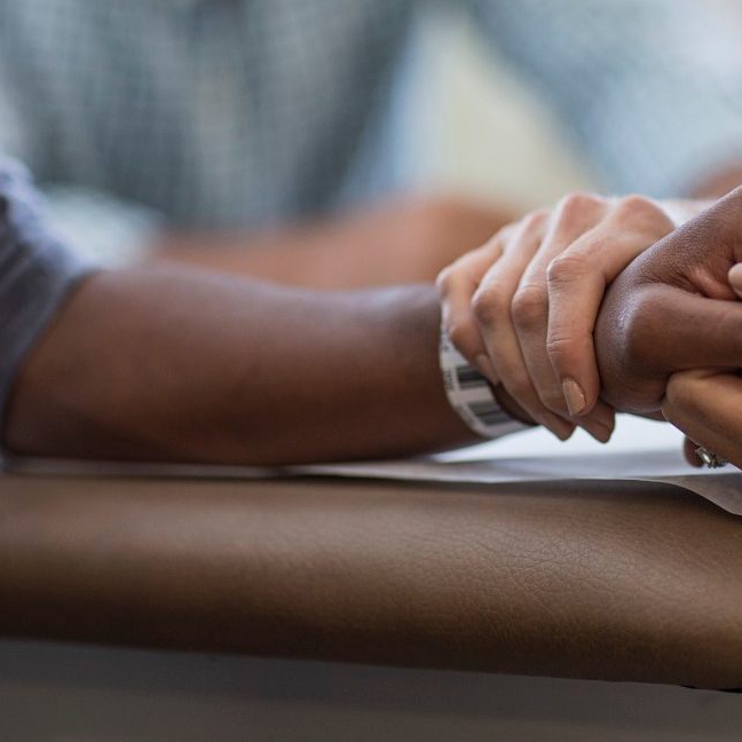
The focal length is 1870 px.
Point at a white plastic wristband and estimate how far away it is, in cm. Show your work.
Location: (474, 395)
Edges: (440, 332), (502, 434)
Span in the image = sqrt((502 - 440)^2 + (434 - 332)^2) = 119 px
Actual span: about 5.5 cm
Depth = focal length * actual span / span in the image = 1870 * 5.5 / 119 = 86.4 cm
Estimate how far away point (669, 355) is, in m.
0.716
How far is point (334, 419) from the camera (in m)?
0.891
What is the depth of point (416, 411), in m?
0.879
